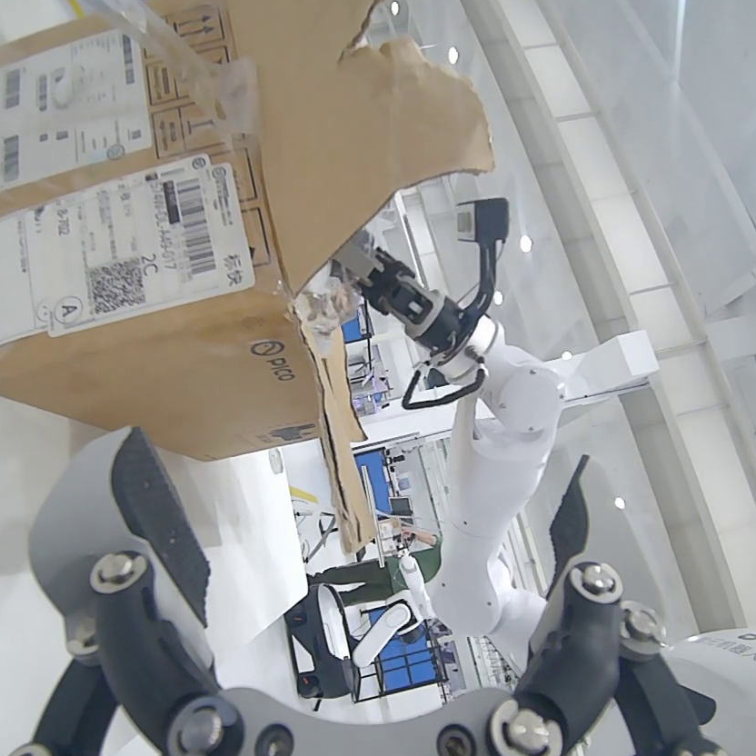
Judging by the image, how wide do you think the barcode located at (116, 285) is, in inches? I'd estimate 1.1 in.
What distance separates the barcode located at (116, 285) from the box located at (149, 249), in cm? approx 2.5 cm
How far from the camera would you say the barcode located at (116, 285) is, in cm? The depth is 21.1 cm.
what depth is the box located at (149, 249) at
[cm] Looks like 21.4 cm.
